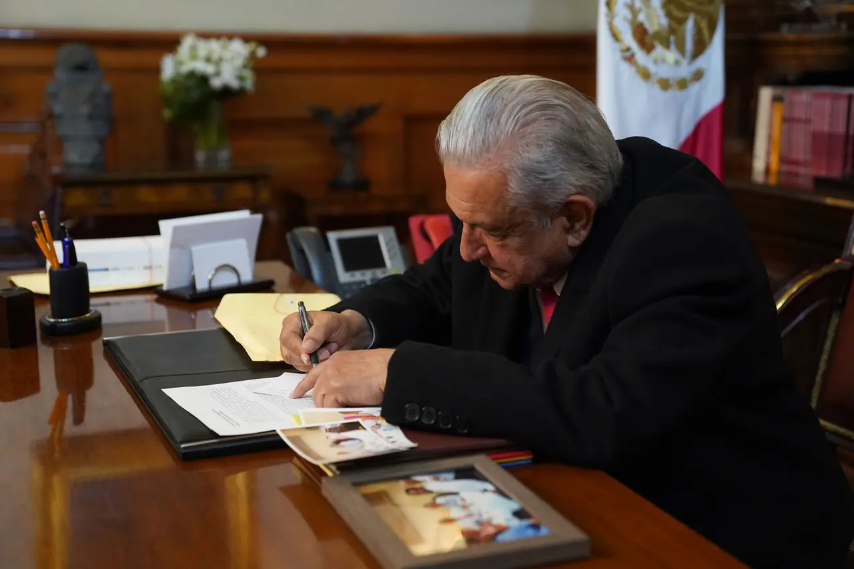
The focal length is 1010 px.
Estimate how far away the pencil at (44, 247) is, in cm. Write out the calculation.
Edges: (31, 223), (59, 267)
Actual size parallel to the image plane: about 10.3 cm
Size in the image = sqrt((59 - 31)^2 + (267 - 223)^2) = 52 px
Distance from the camera = focal length * actual size / size in the image = 1010 * 10.3 / 52 = 200.1 cm
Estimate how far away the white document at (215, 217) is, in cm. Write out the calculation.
Edges: (161, 237), (249, 209)
Actual size parallel to the image plane: about 20.6 cm
Size in the image = sqrt((249 - 161)^2 + (237 - 209)^2) = 92 px
Distance from the camera = focal length * actual size / size in the image = 1010 * 20.6 / 92 = 226.2 cm
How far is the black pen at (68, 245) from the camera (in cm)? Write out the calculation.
Edges: (63, 223), (66, 268)
Actual size parallel to the image plane: about 8.8 cm
Size in the image = sqrt((66 - 63)^2 + (268 - 223)^2) = 45 px
Distance from the camera = focal length * actual size / size in the image = 1010 * 8.8 / 45 = 197.5 cm
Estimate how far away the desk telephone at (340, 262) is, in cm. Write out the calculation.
Edges: (293, 262), (408, 262)
Actual size parallel to the image plane: about 30.6 cm
Size in the image = 408 - 293 = 115 px
Distance from the camera = focal length * actual size / size in the image = 1010 * 30.6 / 115 = 268.7 cm
